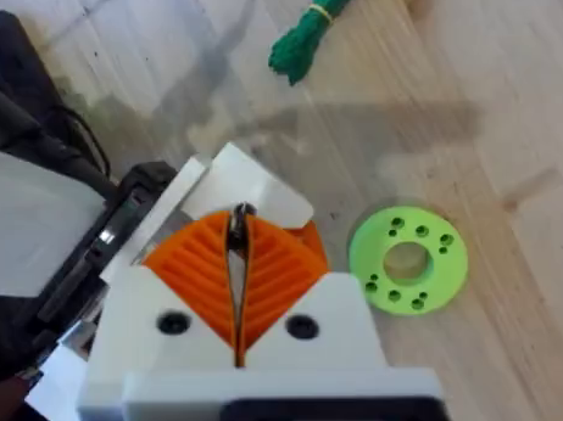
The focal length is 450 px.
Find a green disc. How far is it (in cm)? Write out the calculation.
Position in the image: (412, 296)
Edge pixels: (349, 260), (467, 260)
Size in the image = 467 - 349 = 118 px
Physical size ≈ 8.9 cm
Distance from the camera = focal length * physical size / size in the image = 450 * 8.9 / 118 = 33.9 cm
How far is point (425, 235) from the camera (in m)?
0.35
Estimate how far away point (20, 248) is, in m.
0.19
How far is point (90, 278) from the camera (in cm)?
21.6
